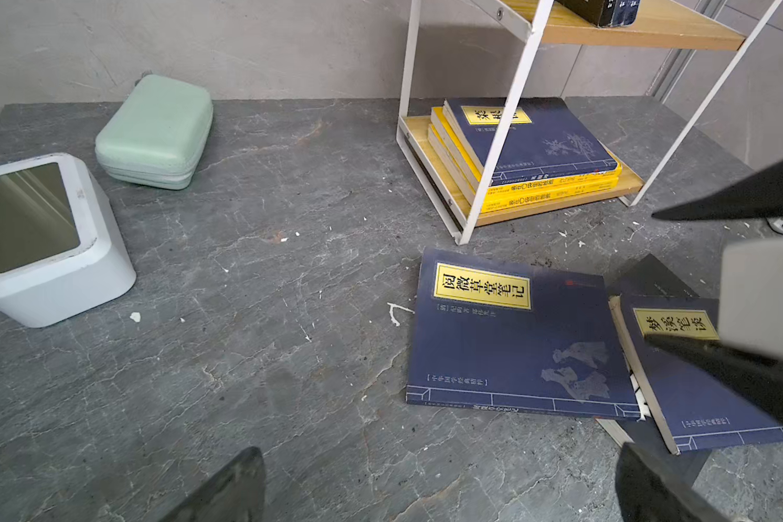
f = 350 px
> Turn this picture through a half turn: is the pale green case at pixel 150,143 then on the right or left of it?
right
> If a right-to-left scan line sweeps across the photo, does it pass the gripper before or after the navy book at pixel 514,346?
after
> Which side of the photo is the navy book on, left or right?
right
